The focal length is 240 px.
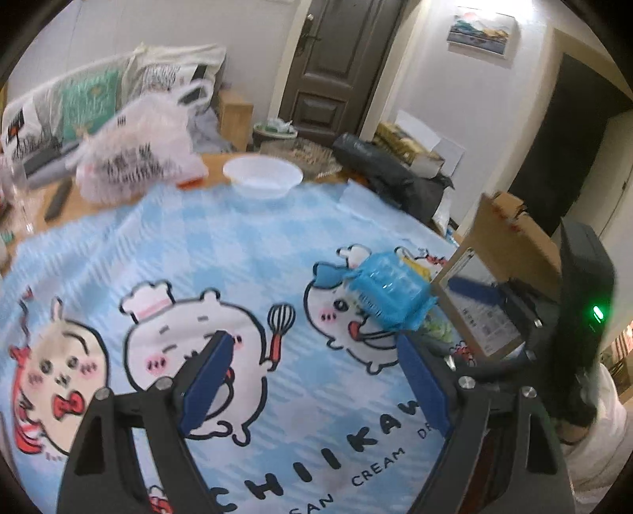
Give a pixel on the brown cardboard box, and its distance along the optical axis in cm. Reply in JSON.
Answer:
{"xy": [510, 237], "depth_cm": 18.7}

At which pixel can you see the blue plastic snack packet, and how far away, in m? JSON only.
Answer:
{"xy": [390, 292], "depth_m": 0.236}

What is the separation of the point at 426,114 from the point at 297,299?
202.7cm

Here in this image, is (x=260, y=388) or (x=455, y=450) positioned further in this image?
(x=260, y=388)

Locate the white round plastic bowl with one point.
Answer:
(262, 180)

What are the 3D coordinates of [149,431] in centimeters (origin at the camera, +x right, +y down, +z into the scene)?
(-4.8, 4.8, 4.6)

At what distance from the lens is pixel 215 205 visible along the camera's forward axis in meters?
0.349

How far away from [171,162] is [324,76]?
1.917 metres

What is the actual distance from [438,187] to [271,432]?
0.519 metres

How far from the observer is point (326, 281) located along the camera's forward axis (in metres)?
0.296

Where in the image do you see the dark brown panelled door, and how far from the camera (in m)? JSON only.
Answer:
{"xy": [336, 67], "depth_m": 1.499}

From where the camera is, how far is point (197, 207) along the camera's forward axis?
0.336 m

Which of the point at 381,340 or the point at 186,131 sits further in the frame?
the point at 186,131

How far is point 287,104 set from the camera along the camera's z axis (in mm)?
1633

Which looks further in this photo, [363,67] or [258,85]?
[363,67]

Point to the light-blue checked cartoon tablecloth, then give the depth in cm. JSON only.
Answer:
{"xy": [245, 253], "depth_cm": 29.5}

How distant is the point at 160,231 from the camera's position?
281mm

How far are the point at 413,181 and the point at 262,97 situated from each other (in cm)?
148.4

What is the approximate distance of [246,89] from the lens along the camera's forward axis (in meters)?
1.249

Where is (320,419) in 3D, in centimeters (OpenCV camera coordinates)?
(0.4, 13.0, 17.8)

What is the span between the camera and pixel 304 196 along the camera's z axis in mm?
435

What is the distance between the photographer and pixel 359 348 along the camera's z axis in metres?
0.240
